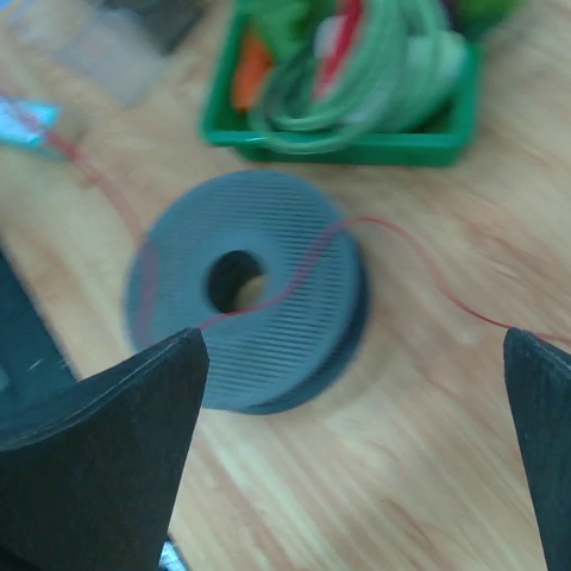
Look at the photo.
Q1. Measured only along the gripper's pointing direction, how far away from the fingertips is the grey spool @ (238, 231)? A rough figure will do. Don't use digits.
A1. nine inches

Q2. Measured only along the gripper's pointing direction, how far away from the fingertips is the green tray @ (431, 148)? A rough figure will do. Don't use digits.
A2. ten inches

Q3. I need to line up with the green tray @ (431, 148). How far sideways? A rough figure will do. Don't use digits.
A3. right: three inches

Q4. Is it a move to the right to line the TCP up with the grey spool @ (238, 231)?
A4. nope

